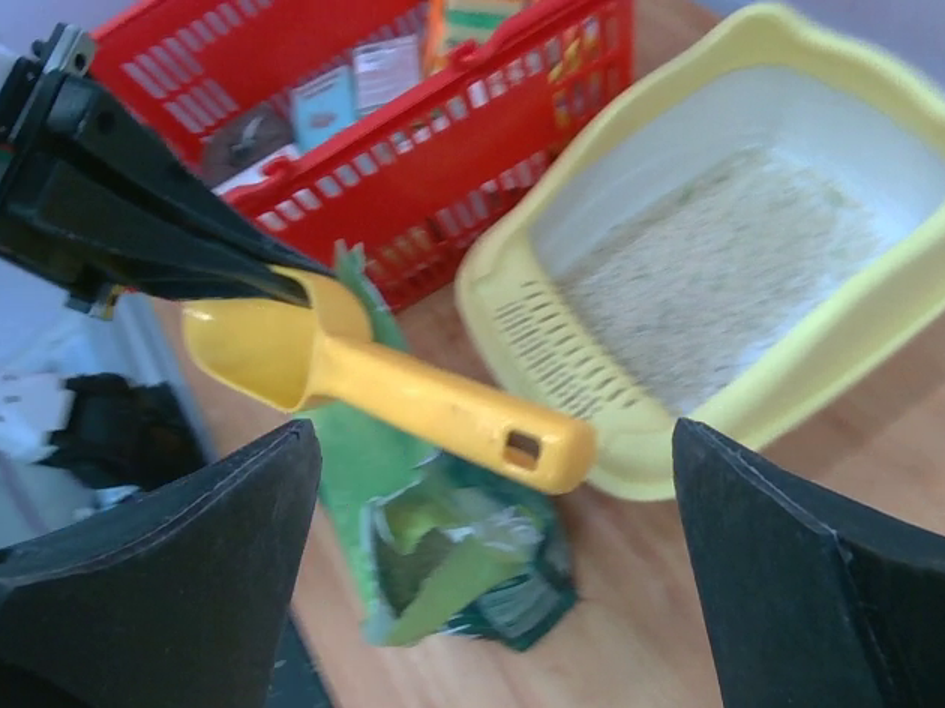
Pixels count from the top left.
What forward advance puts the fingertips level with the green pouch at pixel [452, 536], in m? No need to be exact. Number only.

0.05

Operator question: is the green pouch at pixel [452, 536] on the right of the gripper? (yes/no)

no

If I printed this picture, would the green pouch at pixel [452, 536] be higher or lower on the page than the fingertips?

lower

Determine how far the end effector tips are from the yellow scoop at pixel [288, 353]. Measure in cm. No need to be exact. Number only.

17

